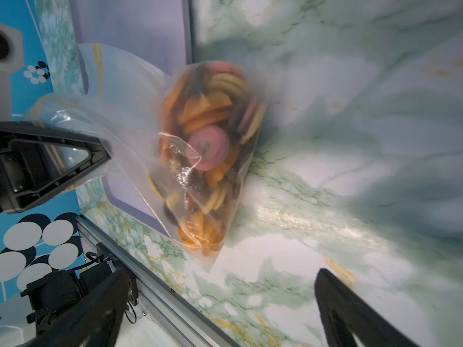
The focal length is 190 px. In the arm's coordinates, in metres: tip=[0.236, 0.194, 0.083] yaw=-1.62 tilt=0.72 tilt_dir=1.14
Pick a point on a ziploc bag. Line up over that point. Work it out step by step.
Ziploc bag: at (177, 130)
Spot straight below the gripper: (278, 222)
Error right in the image ≈ -0.059 m
Error up in the image ≈ 0.066 m
Image right, in the arm's axes = (cos(yaw), sin(yaw)) = (cos(-1.62), sin(-1.62)) = (-0.049, -0.999)
Image up, in the arm's axes = (-sin(yaw), cos(yaw)) = (0.999, -0.049)
Move = error right × image right + error up × image up = -0.059 × (-0.049, -0.999) + 0.066 × (0.999, -0.049) = (0.069, 0.056) m
Target = tip + move = (0.236, 0.194) + (0.069, 0.056) = (0.305, 0.250) m
Distance to move = √(0.069² + 0.056²) = 0.089 m
Lined up already (within 0.02 m)? 0.089 ≥ 0.02, so no
